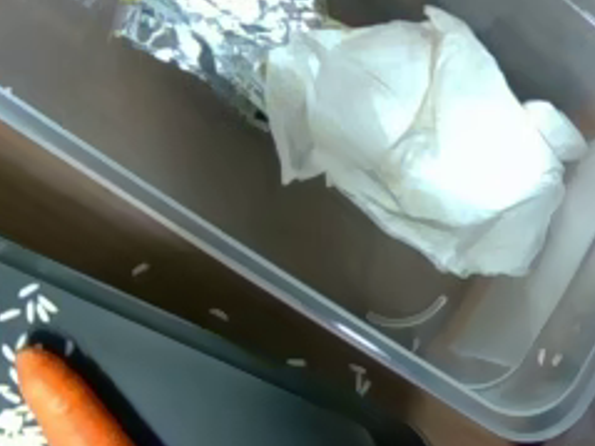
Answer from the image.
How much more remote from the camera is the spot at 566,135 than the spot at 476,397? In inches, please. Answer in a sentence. Along the viewing axis, the spot at 566,135 lies beyond the spot at 476,397 by 3.1in.
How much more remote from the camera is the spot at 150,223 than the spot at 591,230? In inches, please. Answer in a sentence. Along the viewing axis, the spot at 150,223 lies beyond the spot at 591,230 by 1.5in.
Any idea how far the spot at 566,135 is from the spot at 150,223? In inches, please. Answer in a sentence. A straight line from the spot at 566,135 to the spot at 150,223 would be 5.9in long.
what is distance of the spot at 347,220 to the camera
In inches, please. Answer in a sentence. Looking through the camera, the spot at 347,220 is about 11.6in away.
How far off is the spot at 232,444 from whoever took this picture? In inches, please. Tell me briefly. The depth of the spot at 232,444 is 11.1in.
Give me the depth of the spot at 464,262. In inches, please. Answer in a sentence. In this image, the depth of the spot at 464,262 is roughly 10.7in.
